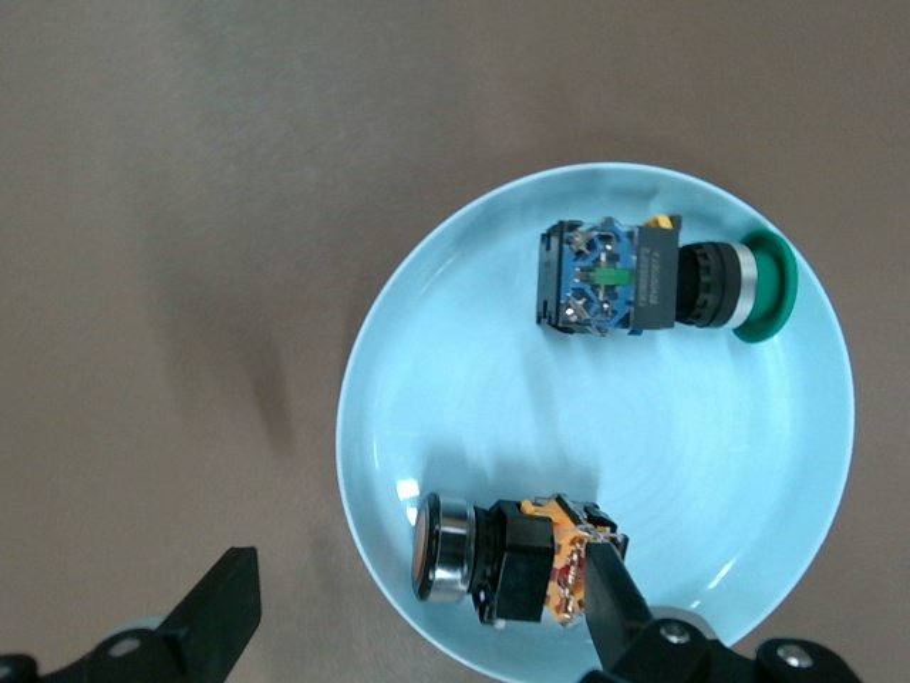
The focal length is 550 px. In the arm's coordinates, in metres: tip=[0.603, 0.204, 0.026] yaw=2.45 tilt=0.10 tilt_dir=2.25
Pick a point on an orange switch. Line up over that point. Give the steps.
Orange switch: pixel (502, 562)
Where the gripper would land: (423, 538)
Error right in the picture: about 0.025 m
Error up in the picture: about -0.008 m
Picture right, in the arm's axes = (cos(yaw), sin(yaw)) = (cos(2.45), sin(2.45)) = (-0.770, 0.638)
Picture up, in the arm's axes = (-sin(yaw), cos(yaw)) = (-0.638, -0.770)
Move = error right * picture right + error up * picture up = 0.025 * (-0.770, 0.638) + (-0.008) * (-0.638, -0.770) = (-0.014, 0.022) m
New position = tip + move = (0.603, 0.204) + (-0.014, 0.022) = (0.589, 0.226) m
Distance to move = sqrt((-0.014)^2 + 0.022^2) = 0.026 m
Lined up before moving (within 0.02 m)? 0.026 >= 0.02, so no
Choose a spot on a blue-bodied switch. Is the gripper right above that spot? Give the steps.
Blue-bodied switch: pixel (649, 278)
Where the gripper would land: (423, 538)
Error right in the picture: about 0.071 m
Error up in the picture: about 0.081 m
Picture right, in the arm's axes = (cos(yaw), sin(yaw)) = (cos(2.45), sin(2.45)) = (-0.770, 0.638)
Picture up, in the arm's axes = (-sin(yaw), cos(yaw)) = (-0.638, -0.770)
Move = error right * picture right + error up * picture up = 0.071 * (-0.770, 0.638) + 0.081 * (-0.638, -0.770) = (-0.106, -0.017) m
New position = tip + move = (0.603, 0.204) + (-0.106, -0.017) = (0.497, 0.187) m
Distance to move = sqrt((-0.106)^2 + (-0.017)^2) = 0.107 m
Lined up (within 0.02 m)? 0.107 >= 0.02, so no
